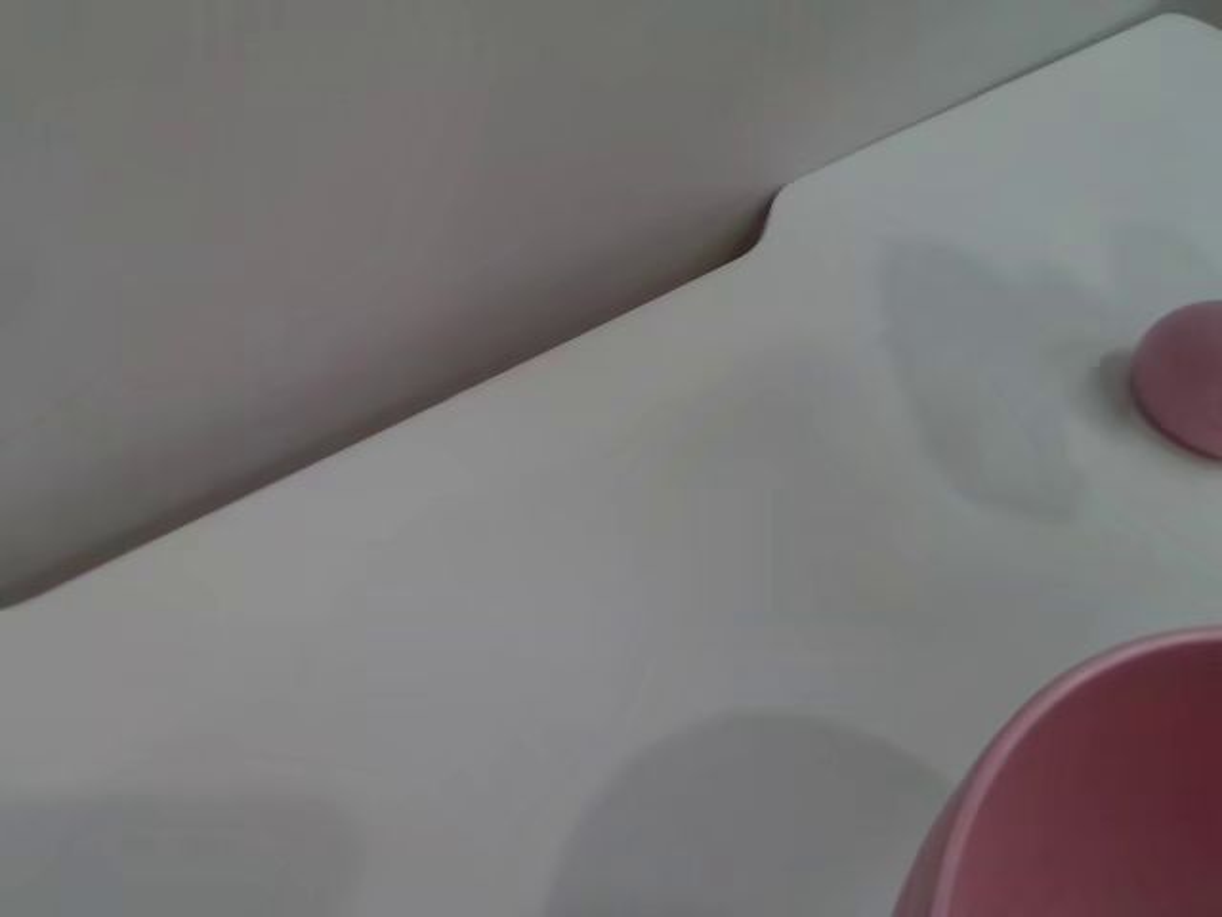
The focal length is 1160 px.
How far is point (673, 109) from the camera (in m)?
0.423
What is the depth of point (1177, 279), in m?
0.539
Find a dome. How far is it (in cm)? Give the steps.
Pixel: (1184, 375)
Edges: (1175, 312), (1175, 442)
Size in the image = 442 - 312 = 130 px
Actual size ≈ 5.1 cm
Depth = focal length × actual size / size in the image = 1160 × 5.1 / 130 = 45.5 cm
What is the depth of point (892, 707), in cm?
36.2
